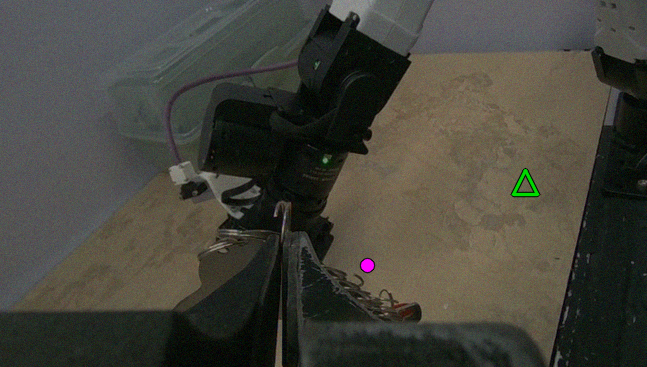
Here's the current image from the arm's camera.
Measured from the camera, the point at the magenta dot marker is 47.7 centimeters away.
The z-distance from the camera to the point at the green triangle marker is 49.9 centimeters.
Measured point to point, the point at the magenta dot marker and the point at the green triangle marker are 22.4 centimeters apart.
